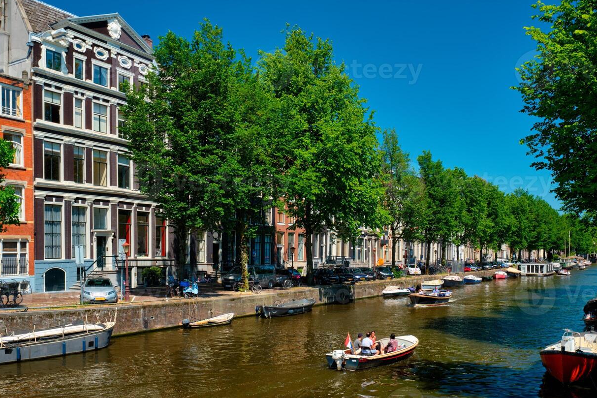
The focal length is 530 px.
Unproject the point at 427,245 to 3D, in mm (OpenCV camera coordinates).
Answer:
(19188, 6877, 78446)

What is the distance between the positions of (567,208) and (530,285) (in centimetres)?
5342

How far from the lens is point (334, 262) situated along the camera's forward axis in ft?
228

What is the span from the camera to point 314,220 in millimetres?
47830

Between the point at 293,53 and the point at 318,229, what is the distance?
16.1 metres

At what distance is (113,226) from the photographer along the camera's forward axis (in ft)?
140

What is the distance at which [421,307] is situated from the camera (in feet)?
154

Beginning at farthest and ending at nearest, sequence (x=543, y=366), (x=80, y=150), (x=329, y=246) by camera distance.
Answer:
(x=329, y=246) → (x=80, y=150) → (x=543, y=366)

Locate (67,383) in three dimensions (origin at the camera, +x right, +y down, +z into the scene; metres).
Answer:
(-8.73, 7.00, 20.20)

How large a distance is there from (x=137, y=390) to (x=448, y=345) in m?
16.7

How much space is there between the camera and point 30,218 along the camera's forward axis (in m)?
36.7

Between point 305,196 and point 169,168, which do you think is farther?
point 305,196

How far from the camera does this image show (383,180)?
2172 inches

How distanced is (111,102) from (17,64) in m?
7.18

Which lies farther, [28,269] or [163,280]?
[163,280]

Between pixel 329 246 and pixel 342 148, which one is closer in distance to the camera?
pixel 342 148

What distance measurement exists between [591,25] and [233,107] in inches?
867

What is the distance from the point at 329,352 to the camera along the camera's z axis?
77.8 ft

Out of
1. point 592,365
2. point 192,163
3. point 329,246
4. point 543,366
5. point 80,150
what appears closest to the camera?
point 592,365

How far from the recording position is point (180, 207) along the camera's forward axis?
112 ft

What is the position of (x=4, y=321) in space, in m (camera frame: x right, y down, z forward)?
(-13.32, 5.58, 24.26)

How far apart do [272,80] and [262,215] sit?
17.0 meters

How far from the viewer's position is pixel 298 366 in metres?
23.2
